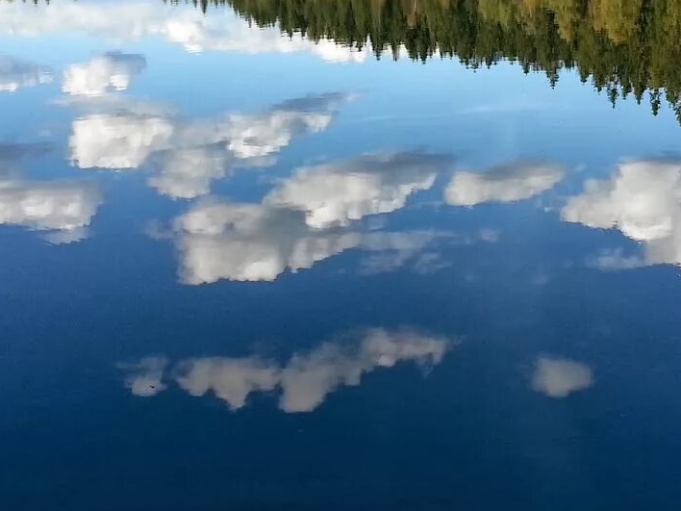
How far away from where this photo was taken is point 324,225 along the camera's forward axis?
13.9m

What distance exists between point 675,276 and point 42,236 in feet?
27.7

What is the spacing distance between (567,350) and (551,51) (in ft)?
70.2

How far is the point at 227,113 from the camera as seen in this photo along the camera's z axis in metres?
22.4

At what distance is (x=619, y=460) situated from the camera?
25.8 ft

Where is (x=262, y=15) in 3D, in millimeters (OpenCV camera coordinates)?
(-3484, -10636, 43847)

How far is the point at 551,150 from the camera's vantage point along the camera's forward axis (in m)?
17.7

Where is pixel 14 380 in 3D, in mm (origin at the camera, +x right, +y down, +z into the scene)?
(-3013, 1128, 9941)

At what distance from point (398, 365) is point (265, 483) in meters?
2.22

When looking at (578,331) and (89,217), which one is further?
(89,217)

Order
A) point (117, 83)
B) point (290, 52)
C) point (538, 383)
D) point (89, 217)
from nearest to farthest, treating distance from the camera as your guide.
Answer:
1. point (538, 383)
2. point (89, 217)
3. point (117, 83)
4. point (290, 52)

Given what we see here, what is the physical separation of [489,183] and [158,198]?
5172 millimetres

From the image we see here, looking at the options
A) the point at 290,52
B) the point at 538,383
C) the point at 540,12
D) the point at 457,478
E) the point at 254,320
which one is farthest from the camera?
the point at 540,12

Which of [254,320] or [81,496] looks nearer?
[81,496]

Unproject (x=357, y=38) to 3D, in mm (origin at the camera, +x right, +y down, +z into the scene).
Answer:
(584, -7690, 34894)

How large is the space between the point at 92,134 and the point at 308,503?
14.4 metres

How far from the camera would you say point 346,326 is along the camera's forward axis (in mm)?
10555

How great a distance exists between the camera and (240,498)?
7.70 meters

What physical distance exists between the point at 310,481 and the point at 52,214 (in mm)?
8713

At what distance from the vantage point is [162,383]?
9611mm

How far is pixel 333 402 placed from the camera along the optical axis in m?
9.01

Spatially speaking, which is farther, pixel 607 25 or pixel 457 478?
pixel 607 25

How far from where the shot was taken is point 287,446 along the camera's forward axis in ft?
27.5
